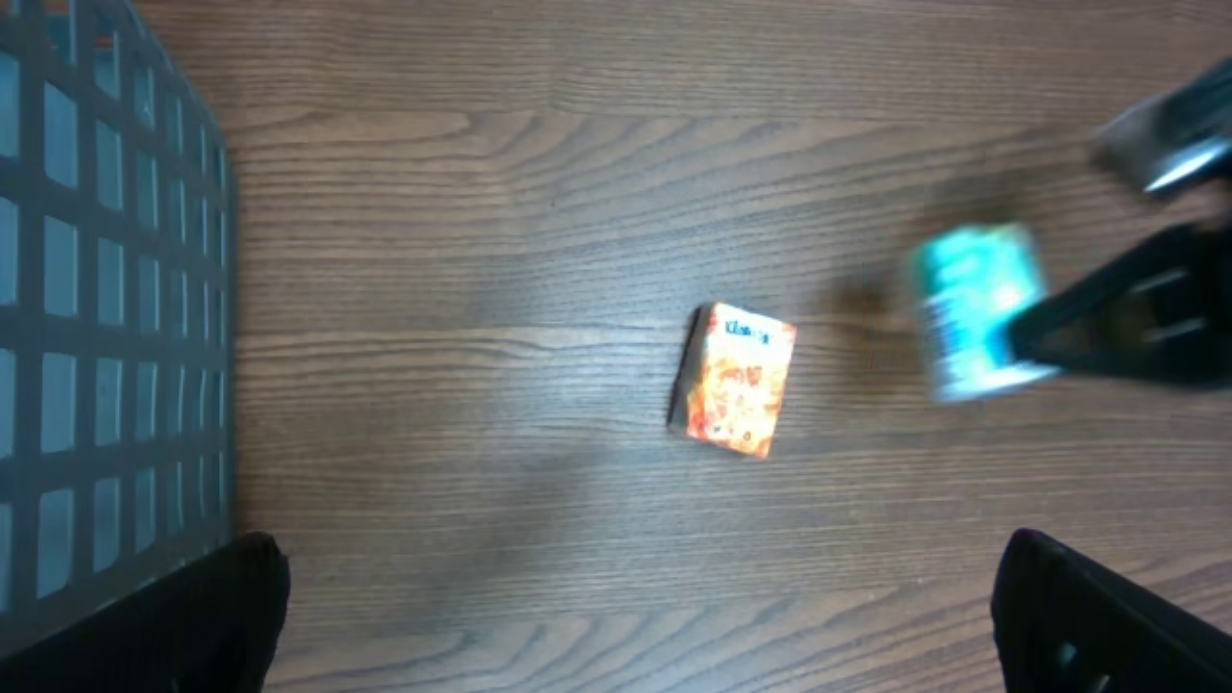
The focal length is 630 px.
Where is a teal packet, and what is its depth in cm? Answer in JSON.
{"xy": [976, 280], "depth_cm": 28.9}
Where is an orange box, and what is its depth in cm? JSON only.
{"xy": [738, 357], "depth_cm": 33.6}
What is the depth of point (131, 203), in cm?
21.5
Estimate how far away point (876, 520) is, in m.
0.37
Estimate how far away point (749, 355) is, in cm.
33.7
